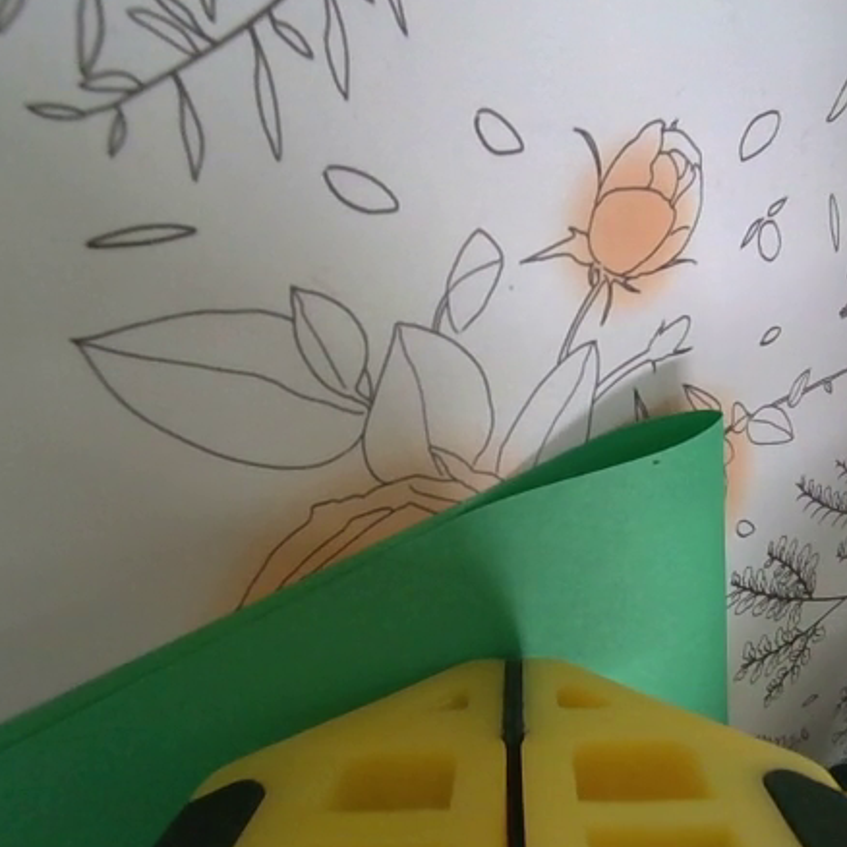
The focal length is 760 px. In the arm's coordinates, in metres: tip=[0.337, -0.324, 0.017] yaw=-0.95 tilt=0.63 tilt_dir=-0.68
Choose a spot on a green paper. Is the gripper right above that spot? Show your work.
Green paper: pixel (583, 561)
Spot straight below the gripper: (505, 686)
Gap right in the image ≈ 0.010 m
Gap up in the image ≈ 0.016 m
Image right, in the arm's axes = (cos(yaw), sin(yaw)) = (cos(-0.95), sin(-0.95)) = (0.582, -0.813)
Image up, in the arm's axes = (-sin(yaw), cos(yaw)) = (0.813, 0.582)
Move = gap right · image right + gap up · image up = 0.010 · (0.582, -0.813) + 0.016 · (0.813, 0.582) = (0.019, 0.001) m
Goal = tip + move = (0.337, -0.324) + (0.019, 0.001) = (0.356, -0.323) m
Length of the move = √(0.019² + 0.001²) = 0.019 m
Lined up (within 0.02 m)? 0.019 < 0.02, so yes
